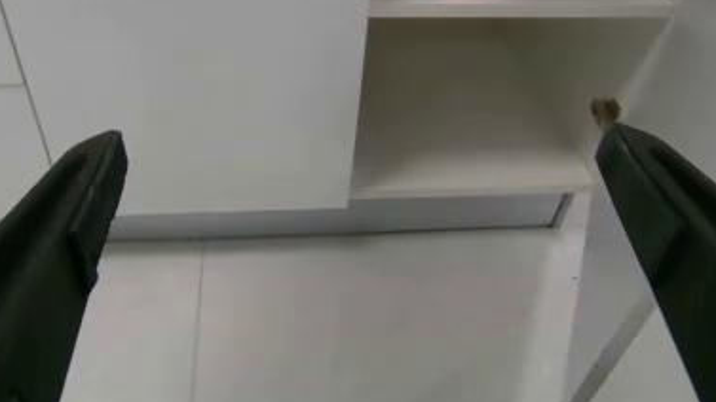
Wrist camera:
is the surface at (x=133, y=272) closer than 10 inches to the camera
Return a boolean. False
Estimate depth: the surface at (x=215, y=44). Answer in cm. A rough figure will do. 67 centimeters
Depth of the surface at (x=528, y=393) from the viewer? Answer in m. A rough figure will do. 0.81 meters
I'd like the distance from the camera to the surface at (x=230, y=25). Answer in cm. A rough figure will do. 66 centimeters
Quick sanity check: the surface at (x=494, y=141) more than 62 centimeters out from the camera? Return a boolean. True
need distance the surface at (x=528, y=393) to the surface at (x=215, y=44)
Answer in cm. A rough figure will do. 57 centimeters
